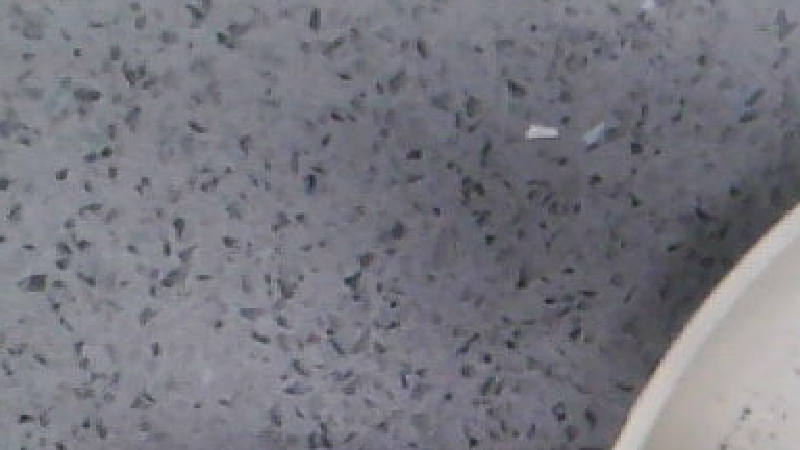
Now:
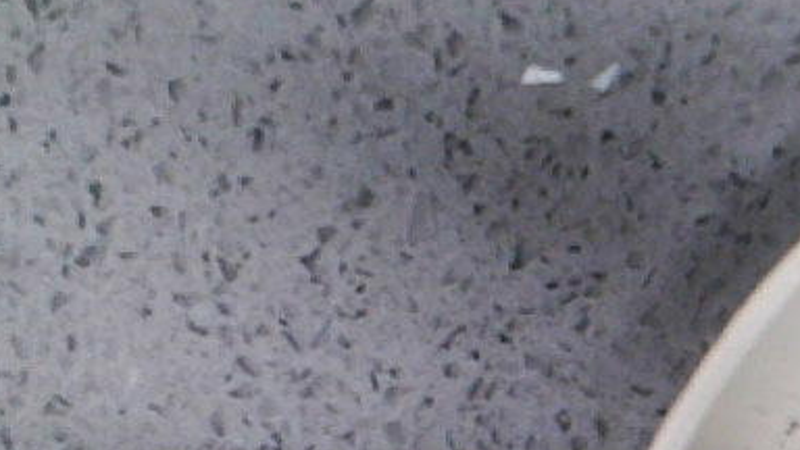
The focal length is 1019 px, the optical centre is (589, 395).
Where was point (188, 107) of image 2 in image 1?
[255, 157]
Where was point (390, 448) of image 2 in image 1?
[417, 436]
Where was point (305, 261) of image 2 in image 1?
[348, 282]
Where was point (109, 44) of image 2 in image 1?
[192, 107]
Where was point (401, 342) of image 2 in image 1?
[426, 348]
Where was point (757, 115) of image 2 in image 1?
[717, 162]
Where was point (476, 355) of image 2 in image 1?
[487, 358]
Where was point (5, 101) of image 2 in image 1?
[106, 153]
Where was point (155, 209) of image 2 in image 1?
[226, 240]
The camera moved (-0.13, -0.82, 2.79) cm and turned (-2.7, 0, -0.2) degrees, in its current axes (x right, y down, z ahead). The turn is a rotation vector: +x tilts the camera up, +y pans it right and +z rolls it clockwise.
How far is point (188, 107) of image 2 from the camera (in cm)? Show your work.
Match in image 1: (255, 157)
Lens distortion: small
Corrected for the turn = (255, 157) rotated by (2.7, 0, 0.2) degrees = (252, 105)
Disparity in x = 252 - 188 = 64 px
Pixels from centre = 252 - 589 = -337 px
Depth = (focal length * move right - pixels from centre * move ahead) / disparity = (1019 * (-0.13) - (-337) * 2.79) / 64 = (-132.47 - (-940.23)) / 64 = 807.76 / 64 = 12.6 cm
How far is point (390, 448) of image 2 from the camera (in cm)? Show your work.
Match in image 1: (417, 436)
Lens distortion: small
Corrected for the turn = (417, 436) rotated by (2.7, 0, 0.2) degrees = (417, 387)
Disparity in y = 387 - 448 = -61 px
Pixels from centre = 387 - 395 = -8 px
Depth = (focal length * move down - pixels from centre * move ahead) / disparity = (1019 * (-0.82) - (-8) * 2.79) / (-61) = (-835.58 - (-22.32)) / (-61) = -813.26 / (-61) = 13.3 cm
